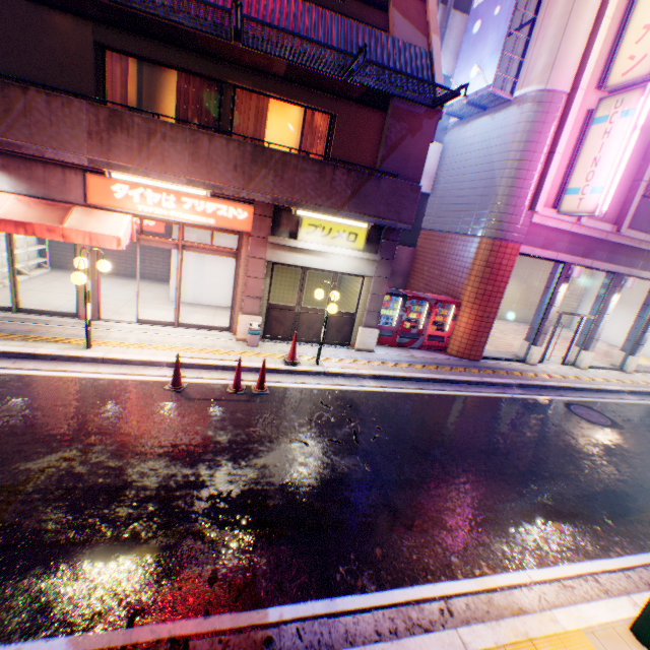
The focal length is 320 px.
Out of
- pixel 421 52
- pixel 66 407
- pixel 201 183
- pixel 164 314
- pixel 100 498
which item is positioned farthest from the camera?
pixel 164 314

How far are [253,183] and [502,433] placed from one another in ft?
28.9

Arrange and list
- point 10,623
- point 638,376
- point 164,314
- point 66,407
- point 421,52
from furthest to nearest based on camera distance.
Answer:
point 638,376 → point 164,314 → point 421,52 → point 66,407 → point 10,623

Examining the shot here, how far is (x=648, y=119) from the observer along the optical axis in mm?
10930

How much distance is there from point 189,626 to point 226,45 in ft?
33.4

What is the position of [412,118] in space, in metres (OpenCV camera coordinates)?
(2.29, -5.38, 8.46)

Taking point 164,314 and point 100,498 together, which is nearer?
point 100,498

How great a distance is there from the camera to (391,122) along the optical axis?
838cm

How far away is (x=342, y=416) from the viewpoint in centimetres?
758

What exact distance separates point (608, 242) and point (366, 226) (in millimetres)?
9962

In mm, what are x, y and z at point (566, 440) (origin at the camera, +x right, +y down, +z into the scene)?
(6297, 3009, 8484)

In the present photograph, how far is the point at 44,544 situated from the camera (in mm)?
3824

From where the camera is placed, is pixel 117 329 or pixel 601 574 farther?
pixel 117 329

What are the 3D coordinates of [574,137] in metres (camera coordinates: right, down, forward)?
(8.07, -6.06, 10.52)

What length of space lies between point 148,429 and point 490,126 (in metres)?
14.2

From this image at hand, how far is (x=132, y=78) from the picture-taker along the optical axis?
8305mm

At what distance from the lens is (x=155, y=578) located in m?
3.71

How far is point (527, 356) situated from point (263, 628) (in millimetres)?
13635

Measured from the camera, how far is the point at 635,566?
5.10m

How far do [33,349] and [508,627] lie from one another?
32.7 ft

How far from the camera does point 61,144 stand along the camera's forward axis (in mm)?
6879

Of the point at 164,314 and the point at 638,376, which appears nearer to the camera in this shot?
the point at 164,314

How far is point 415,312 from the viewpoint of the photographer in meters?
12.4
